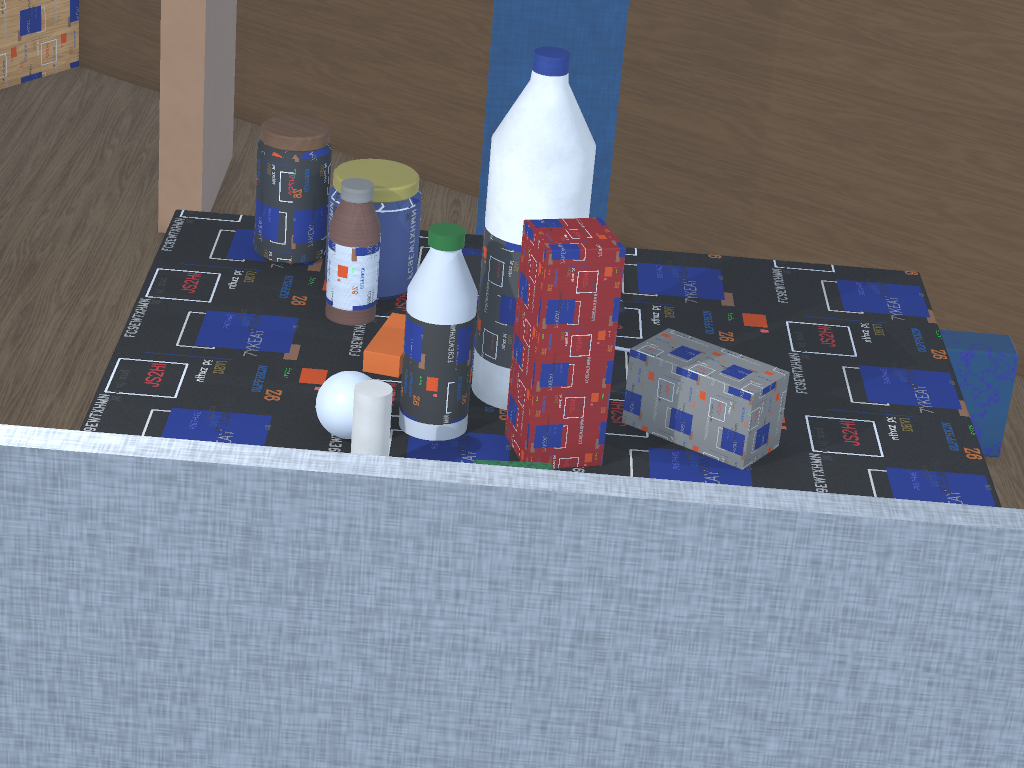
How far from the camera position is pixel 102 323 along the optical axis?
426.5cm

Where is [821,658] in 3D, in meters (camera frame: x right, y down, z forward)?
(0.144, 0.128, 1.047)

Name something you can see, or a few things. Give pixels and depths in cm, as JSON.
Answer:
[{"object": "box", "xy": [564, 341], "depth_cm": 180.8}, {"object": "cylinder", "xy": [371, 418], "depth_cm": 177.4}]

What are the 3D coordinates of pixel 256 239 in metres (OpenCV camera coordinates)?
(-0.250, -0.141, 2.198)

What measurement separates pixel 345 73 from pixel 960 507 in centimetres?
419.6

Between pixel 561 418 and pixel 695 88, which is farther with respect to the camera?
pixel 695 88

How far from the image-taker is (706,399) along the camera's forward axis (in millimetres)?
1884

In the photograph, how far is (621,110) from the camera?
4716mm

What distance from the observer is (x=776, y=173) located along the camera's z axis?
4.551m

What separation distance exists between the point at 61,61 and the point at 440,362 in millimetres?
3910

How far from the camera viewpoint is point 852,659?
3.435 feet

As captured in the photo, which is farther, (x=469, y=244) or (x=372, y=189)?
(x=469, y=244)

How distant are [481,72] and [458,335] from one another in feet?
10.199

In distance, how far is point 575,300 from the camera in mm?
1794

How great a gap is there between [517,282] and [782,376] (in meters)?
0.237

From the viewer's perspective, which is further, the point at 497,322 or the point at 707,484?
the point at 497,322

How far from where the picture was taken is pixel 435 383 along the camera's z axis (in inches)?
73.42

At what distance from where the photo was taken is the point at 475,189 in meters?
5.007
